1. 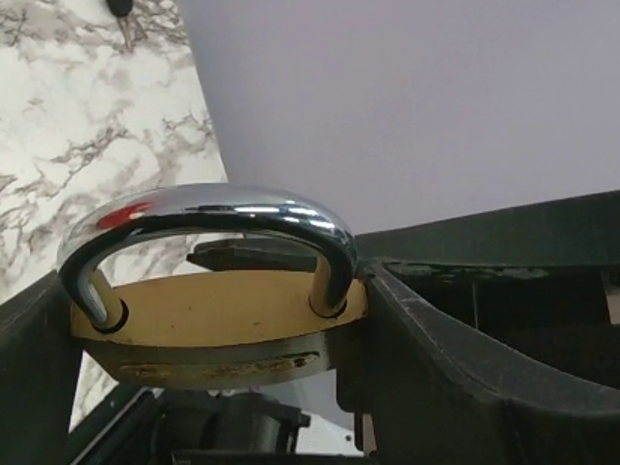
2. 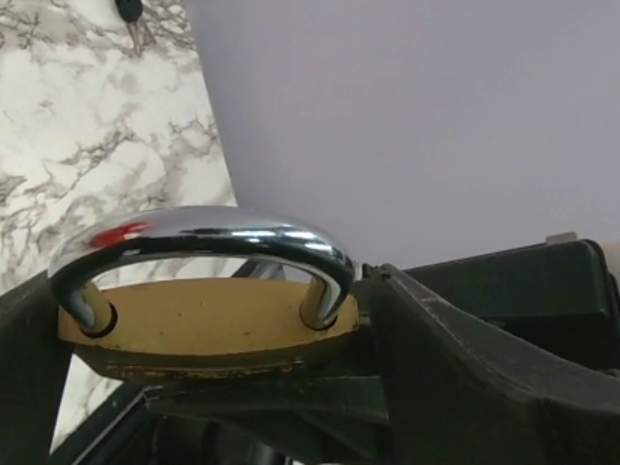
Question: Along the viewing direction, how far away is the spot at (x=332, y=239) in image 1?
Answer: 10 centimetres.

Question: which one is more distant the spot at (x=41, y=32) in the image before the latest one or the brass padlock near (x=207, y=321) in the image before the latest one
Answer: The spot at (x=41, y=32) in the image before the latest one.

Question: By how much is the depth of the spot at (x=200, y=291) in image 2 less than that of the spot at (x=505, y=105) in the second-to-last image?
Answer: 47 centimetres.

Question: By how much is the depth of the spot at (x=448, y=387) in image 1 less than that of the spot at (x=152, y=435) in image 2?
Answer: 47 centimetres.

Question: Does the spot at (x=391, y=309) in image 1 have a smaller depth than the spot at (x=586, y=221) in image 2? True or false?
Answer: True.

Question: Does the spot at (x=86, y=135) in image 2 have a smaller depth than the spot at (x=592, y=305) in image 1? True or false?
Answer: False.

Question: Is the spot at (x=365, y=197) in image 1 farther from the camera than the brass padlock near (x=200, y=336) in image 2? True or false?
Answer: True.

